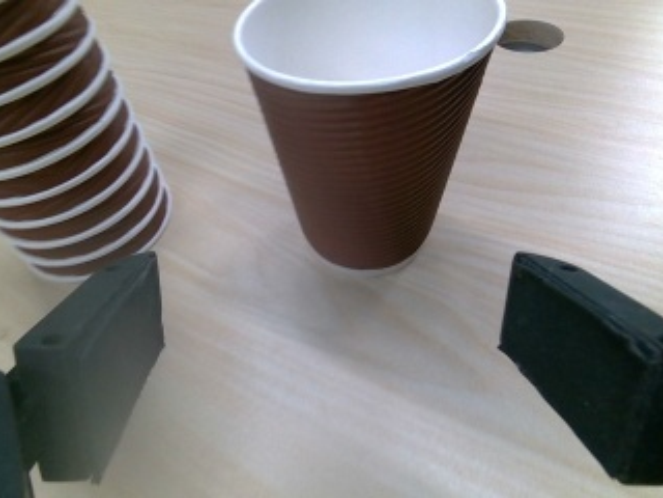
The camera depth at the spot at pixel (x=297, y=28) is 0.188 metres.
By my estimate, the spot at pixel (x=386, y=216) is 0.183 metres from the camera.
The distance between the lens and the spot at pixel (x=96, y=262) is 0.222 metres.
The spot at pixel (x=9, y=384) has a depth from the camera of 0.059 metres.
